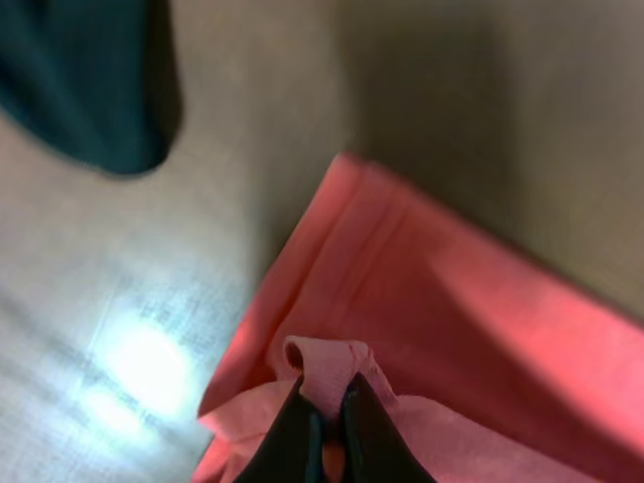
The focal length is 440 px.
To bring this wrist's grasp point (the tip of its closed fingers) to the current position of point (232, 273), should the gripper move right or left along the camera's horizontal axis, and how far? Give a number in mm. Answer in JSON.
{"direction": "left", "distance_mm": 35}

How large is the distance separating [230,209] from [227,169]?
0.015 meters

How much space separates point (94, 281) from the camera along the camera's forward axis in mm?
160

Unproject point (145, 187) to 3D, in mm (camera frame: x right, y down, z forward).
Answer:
(-65, -20, 161)

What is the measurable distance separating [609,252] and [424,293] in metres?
0.087

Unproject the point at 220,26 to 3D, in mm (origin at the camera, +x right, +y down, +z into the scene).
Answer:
(-38, -80, 162)

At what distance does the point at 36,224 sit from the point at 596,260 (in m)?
0.223

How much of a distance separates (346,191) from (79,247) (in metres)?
0.100

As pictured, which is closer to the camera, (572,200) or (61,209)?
(61,209)

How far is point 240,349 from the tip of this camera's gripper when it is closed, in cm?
7.7

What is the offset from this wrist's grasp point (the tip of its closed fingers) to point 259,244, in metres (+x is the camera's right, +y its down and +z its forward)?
(-0.025, -0.032, 0.072)

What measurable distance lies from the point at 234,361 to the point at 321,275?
0.151ft

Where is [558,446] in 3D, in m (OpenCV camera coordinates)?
(0.103, 0.089, 0.185)

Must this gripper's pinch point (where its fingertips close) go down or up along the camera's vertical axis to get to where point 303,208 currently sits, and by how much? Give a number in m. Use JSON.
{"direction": "up", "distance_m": 0.046}

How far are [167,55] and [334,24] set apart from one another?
6.4 centimetres

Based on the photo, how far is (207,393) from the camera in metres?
0.165

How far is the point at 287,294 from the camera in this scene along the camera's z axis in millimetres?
165

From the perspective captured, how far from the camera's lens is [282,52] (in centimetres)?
16.5

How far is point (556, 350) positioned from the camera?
0.593ft

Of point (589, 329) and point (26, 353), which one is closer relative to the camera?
point (26, 353)

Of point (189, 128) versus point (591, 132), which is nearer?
point (189, 128)

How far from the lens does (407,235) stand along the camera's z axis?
0.170 m

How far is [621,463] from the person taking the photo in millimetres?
189

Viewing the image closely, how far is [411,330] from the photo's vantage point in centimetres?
17.3

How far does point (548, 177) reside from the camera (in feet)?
0.593
